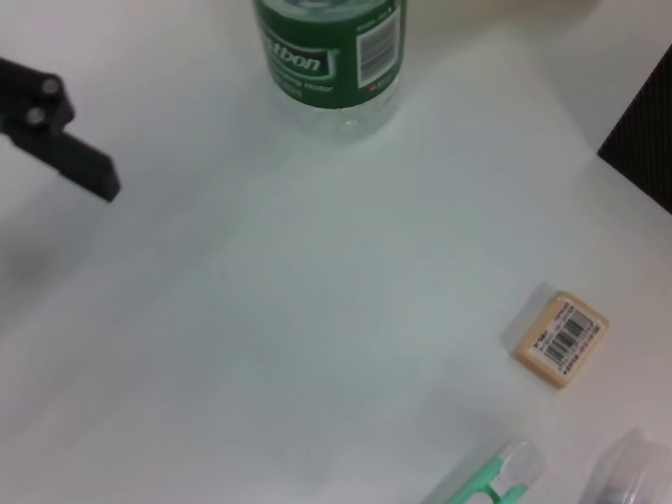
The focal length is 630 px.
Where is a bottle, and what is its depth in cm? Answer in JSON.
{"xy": [328, 58], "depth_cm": 23.3}
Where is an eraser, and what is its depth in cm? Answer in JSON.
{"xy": [562, 338], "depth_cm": 24.7}
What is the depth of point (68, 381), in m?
0.257
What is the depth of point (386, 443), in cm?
24.4
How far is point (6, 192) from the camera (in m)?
0.287
